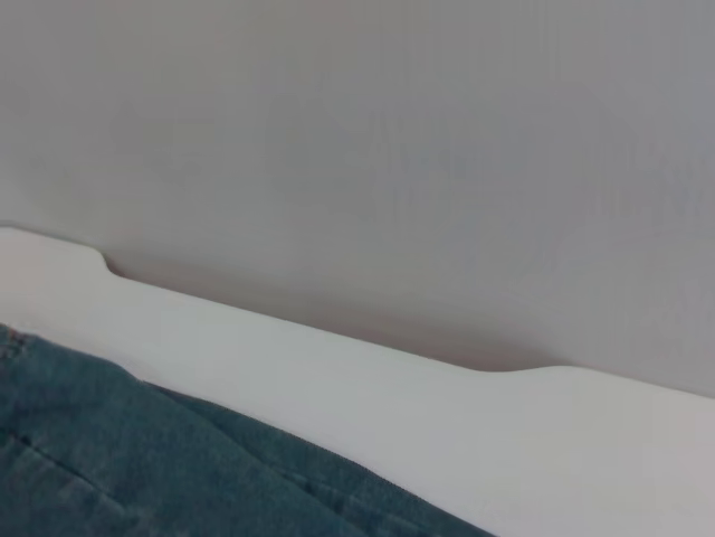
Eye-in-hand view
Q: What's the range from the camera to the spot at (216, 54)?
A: 14.5 inches
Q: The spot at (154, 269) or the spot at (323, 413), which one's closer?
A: the spot at (323, 413)
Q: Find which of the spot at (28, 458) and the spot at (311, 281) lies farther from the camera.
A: the spot at (311, 281)
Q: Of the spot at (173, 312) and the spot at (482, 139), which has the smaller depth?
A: the spot at (482, 139)
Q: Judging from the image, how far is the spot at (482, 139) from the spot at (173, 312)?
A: 10.2 inches
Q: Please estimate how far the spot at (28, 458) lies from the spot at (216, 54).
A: 9.5 inches
